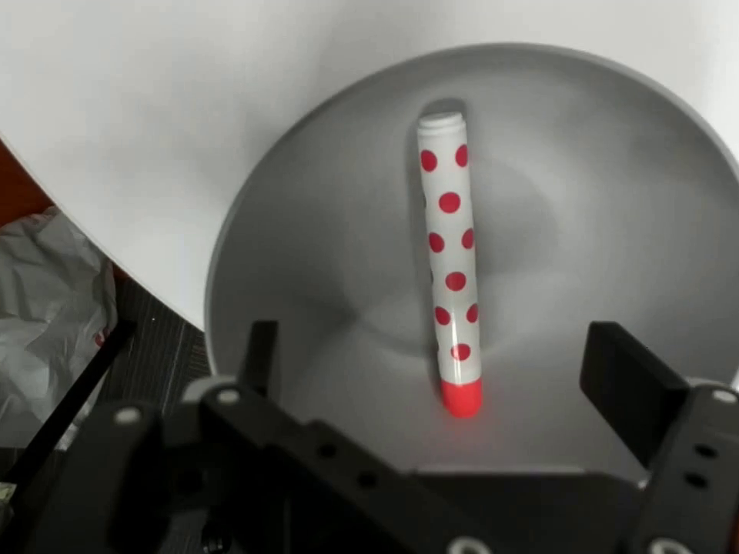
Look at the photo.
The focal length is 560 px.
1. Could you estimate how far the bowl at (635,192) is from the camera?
20.2 cm from the camera.
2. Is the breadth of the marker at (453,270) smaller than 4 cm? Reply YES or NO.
YES
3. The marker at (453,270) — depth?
Estimated at 21.2 cm.
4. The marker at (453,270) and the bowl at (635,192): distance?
Around 6.9 cm, point to point.
